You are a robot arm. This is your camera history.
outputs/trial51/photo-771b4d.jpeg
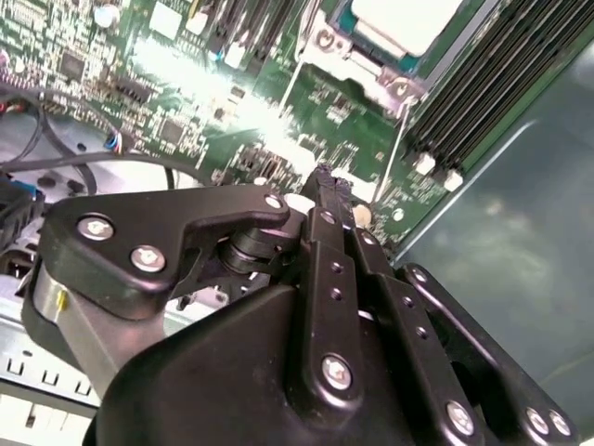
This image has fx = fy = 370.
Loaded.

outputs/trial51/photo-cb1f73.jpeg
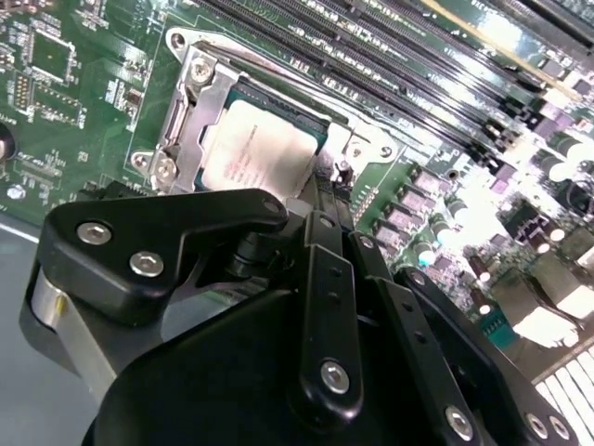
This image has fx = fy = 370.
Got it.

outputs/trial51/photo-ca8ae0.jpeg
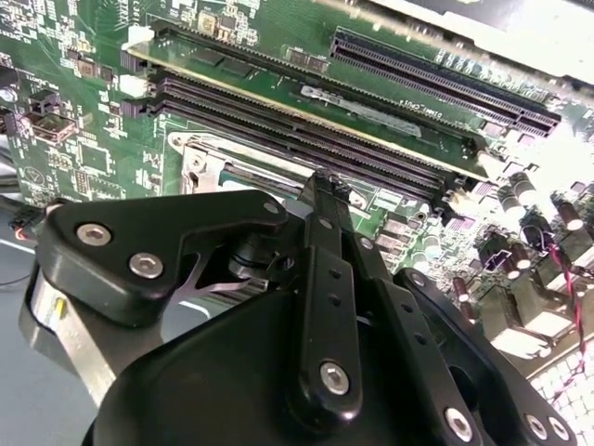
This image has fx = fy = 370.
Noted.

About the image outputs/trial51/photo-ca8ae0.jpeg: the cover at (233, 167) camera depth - 18.2 cm
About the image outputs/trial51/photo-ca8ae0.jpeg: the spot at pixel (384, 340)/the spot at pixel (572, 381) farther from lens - The spot at pixel (572, 381)
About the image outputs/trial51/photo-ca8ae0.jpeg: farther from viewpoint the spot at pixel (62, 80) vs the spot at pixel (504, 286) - The spot at pixel (504, 286)
